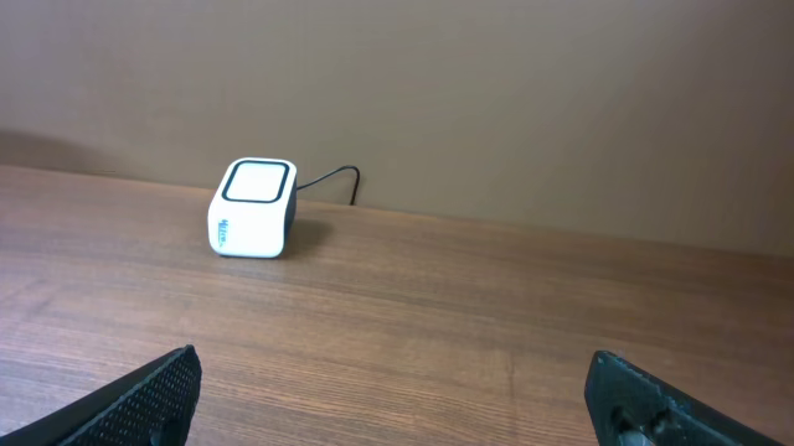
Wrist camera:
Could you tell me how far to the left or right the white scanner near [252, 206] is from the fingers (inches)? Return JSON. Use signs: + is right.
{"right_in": -6.5}

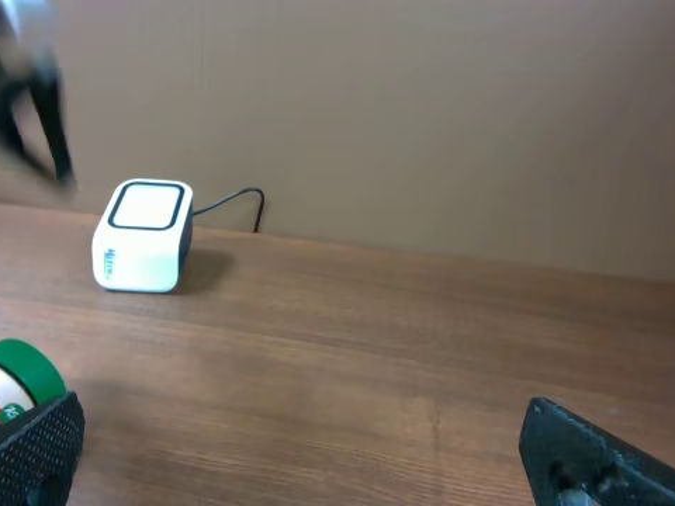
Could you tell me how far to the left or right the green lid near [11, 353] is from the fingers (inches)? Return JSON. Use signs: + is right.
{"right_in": -7.3}

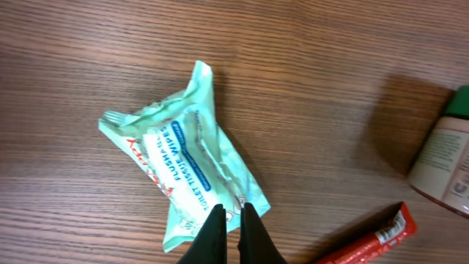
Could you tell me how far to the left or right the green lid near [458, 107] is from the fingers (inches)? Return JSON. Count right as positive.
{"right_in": 6.3}

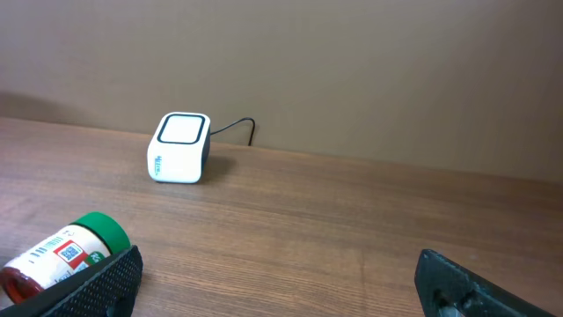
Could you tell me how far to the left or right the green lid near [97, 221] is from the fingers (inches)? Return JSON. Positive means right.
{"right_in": -7.3}

